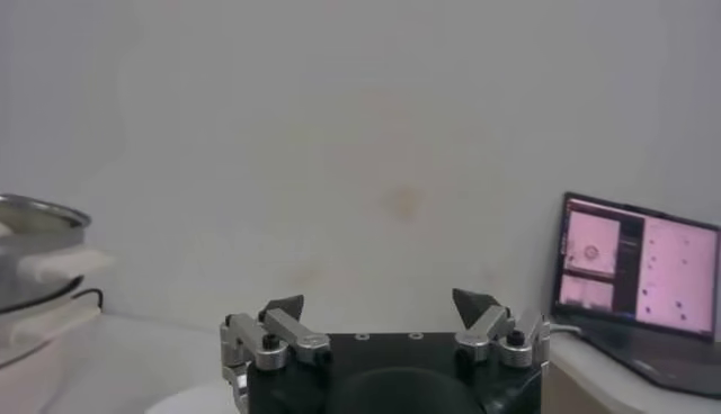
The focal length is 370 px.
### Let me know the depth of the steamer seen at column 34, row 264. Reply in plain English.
Its depth is about 34.6 cm.

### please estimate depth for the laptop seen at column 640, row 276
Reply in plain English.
About 74.1 cm from the camera.

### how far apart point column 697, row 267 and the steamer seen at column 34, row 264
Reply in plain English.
108.9 cm

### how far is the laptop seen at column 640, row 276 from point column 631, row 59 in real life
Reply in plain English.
44.3 cm or so.

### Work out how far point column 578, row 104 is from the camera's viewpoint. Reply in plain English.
74.8 cm, roughly.

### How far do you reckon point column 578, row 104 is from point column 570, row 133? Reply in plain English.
That's roughly 6.1 cm.

